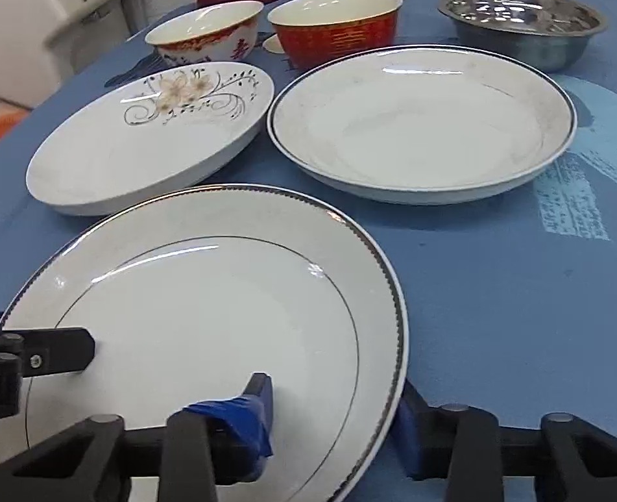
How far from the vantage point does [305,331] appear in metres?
0.17

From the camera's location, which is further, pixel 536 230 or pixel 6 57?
pixel 6 57

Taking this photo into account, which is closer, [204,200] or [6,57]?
[204,200]

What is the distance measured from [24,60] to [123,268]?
0.63m

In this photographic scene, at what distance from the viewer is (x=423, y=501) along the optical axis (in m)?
0.14

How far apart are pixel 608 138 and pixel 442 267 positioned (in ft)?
0.54

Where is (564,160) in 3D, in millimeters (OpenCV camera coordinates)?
(148, -54, 251)

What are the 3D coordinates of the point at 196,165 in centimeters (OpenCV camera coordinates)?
(-5.9, -4.5, 24.8)

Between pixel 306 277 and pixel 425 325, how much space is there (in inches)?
2.06

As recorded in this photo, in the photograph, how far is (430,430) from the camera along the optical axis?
0.316ft

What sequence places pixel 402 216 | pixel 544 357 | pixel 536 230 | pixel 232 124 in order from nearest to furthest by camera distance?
pixel 544 357, pixel 536 230, pixel 402 216, pixel 232 124

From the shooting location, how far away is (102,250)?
201mm

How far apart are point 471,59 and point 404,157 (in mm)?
108

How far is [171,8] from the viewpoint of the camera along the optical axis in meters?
0.76

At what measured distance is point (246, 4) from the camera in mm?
428

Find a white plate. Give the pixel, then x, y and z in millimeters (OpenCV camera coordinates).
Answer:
(204,301), at (-41, 19, 185)

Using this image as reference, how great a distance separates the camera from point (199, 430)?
0.280ft

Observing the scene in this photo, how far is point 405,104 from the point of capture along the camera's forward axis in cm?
30.1
